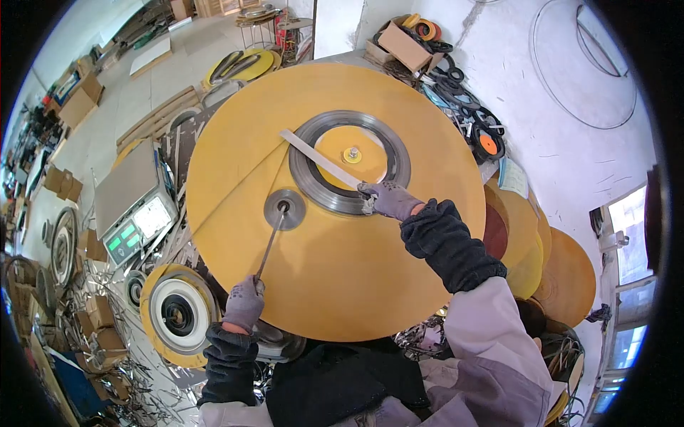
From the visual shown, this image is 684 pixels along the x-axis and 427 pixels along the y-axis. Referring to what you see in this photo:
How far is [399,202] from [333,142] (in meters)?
0.309

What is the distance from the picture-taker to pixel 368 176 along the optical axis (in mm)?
568

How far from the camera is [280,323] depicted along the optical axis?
0.543 metres

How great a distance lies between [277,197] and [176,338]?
486 millimetres

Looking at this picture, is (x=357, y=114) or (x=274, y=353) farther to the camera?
(x=357, y=114)

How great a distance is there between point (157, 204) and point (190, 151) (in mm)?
238

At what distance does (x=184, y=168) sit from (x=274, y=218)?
41.0 centimetres

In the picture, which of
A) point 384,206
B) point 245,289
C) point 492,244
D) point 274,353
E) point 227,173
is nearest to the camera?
point 245,289

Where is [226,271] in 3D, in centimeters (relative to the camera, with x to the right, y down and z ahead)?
(-25.9, 13.2, 50.3)

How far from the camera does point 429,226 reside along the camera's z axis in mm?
347

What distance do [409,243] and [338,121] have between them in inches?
17.31

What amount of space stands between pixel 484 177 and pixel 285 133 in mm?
788

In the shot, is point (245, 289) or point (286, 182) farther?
point (286, 182)

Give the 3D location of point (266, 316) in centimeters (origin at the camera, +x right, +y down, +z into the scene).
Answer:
(-17.3, 27.1, 55.2)

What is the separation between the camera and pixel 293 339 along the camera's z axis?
49.5 cm

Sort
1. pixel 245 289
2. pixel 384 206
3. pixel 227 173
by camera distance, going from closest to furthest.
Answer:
1. pixel 245 289
2. pixel 384 206
3. pixel 227 173

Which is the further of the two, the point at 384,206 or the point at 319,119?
the point at 319,119

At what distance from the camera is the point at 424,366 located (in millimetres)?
300

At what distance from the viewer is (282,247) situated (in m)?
0.527

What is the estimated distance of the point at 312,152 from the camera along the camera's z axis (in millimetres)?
568

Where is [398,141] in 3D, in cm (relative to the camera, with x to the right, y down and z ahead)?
(21.1, -23.7, 61.3)

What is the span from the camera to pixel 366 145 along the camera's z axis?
61.2 centimetres

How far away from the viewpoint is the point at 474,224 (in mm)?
585
